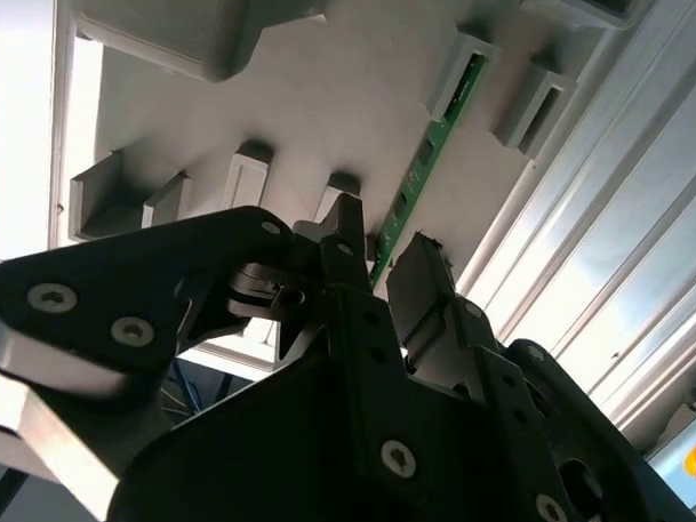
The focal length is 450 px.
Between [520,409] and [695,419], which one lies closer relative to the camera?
[520,409]

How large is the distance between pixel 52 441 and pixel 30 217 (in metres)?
0.250

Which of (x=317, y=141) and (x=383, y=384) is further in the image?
(x=317, y=141)

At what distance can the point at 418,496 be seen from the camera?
0.201 ft

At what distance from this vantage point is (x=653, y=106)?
21.2 cm

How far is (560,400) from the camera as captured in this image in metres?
0.107

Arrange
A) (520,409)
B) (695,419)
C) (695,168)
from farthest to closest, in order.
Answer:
(695,419) > (695,168) > (520,409)

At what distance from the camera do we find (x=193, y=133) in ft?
0.738

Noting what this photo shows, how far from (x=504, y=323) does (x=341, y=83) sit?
17.7 centimetres

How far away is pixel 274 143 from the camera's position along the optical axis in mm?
225

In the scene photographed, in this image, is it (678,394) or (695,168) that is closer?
(695,168)

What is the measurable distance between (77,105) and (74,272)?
0.197 meters

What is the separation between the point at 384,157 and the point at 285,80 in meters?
0.059

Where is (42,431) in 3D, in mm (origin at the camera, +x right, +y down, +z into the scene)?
(-45, 25, 66)

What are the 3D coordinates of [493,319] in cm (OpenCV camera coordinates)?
(9.1, 3.7, 28.4)

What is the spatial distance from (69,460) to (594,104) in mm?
240

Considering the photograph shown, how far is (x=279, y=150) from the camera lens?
0.227m

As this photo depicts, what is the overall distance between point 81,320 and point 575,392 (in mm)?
108

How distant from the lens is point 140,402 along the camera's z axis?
0.228 feet

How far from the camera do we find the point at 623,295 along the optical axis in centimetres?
26.8

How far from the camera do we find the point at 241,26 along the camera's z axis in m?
0.078

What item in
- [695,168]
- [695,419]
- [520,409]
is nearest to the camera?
[520,409]

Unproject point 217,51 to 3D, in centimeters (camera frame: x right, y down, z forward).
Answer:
(-2.3, -3.6, 7.8)
